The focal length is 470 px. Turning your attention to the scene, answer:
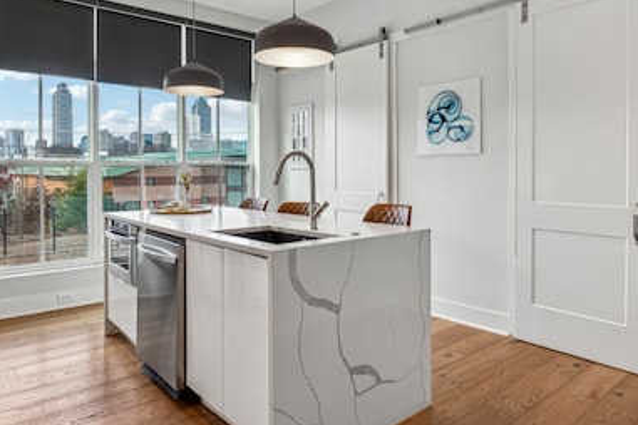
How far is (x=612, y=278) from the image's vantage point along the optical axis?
3.03m

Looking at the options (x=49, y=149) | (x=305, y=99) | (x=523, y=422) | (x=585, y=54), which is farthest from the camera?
(x=305, y=99)

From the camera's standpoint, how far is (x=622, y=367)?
118 inches

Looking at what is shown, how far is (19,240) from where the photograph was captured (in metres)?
4.07

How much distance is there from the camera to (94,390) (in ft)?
8.68

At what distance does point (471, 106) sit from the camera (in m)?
3.71

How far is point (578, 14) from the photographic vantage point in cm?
305

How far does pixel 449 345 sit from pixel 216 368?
6.12 ft

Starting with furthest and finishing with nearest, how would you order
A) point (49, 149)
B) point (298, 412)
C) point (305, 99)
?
point (305, 99), point (49, 149), point (298, 412)

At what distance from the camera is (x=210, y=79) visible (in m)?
3.32

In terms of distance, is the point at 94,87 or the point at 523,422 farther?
the point at 94,87

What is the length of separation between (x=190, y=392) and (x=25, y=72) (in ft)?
10.5

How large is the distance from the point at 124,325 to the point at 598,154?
3.30 metres

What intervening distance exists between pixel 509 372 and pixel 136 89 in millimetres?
4103

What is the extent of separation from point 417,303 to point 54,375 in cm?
220

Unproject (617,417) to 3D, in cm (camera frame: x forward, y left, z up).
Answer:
(245, -148, -101)

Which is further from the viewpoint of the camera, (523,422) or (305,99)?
(305,99)

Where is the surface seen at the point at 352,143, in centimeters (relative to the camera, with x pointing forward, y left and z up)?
(471, -33, 72)

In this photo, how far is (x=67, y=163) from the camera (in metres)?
4.25

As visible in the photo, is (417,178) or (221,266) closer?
(221,266)

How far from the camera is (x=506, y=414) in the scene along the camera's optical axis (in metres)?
2.47

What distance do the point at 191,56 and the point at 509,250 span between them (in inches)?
146

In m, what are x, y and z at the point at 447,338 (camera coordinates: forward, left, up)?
(3.56, -0.95, -0.93)
